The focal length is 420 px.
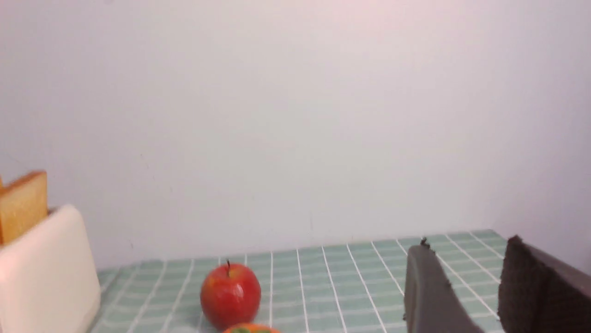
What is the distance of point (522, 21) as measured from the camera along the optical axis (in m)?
0.674

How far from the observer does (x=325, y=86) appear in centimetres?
68.4

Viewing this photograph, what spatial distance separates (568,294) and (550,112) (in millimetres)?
755

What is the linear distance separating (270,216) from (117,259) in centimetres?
29.3

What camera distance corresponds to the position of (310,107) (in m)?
0.695

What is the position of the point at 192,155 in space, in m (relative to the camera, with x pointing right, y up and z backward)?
(-0.191, 0.032, -0.714)

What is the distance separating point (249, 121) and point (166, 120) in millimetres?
134

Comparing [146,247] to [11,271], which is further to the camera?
[146,247]

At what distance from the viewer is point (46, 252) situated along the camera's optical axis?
1.522ft

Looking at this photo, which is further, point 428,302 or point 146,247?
point 146,247

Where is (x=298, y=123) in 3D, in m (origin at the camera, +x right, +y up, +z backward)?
(-0.009, 0.086, -0.704)

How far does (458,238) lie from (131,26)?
0.644m

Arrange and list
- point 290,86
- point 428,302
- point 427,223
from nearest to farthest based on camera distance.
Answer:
1. point 428,302
2. point 290,86
3. point 427,223

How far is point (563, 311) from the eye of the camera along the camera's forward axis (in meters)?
0.082

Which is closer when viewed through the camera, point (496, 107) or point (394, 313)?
point (394, 313)

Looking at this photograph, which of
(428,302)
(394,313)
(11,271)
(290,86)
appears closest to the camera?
(428,302)

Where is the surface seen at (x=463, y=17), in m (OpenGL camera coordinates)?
(0.251, 0.246, -0.664)

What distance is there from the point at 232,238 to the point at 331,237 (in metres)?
0.186

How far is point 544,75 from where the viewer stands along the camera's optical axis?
707 millimetres

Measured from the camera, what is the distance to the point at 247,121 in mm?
698

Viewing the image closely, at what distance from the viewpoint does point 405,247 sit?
74.3 centimetres

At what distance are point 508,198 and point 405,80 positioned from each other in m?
0.303

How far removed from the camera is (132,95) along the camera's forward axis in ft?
2.208
